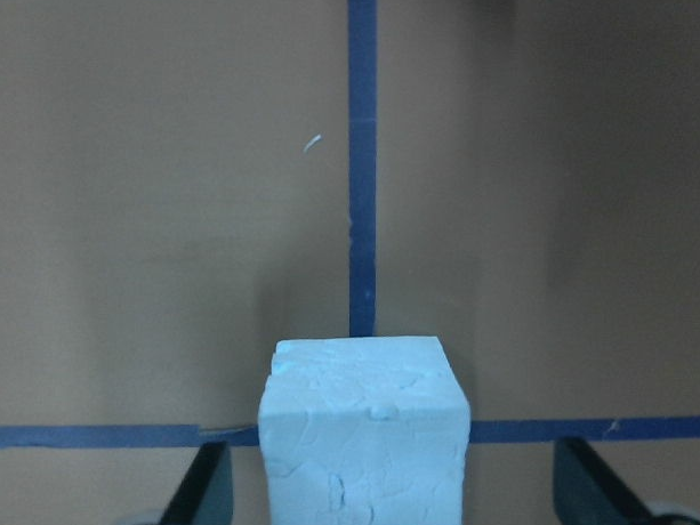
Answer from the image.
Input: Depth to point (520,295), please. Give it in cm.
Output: 20.1 cm.
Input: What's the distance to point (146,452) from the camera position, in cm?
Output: 21.2 cm.
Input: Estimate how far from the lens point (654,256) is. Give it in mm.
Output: 199 mm.
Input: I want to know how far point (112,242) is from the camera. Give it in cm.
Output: 19.5 cm.
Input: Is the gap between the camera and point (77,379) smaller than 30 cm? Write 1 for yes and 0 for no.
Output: 1
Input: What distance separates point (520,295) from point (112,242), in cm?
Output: 15.3 cm.
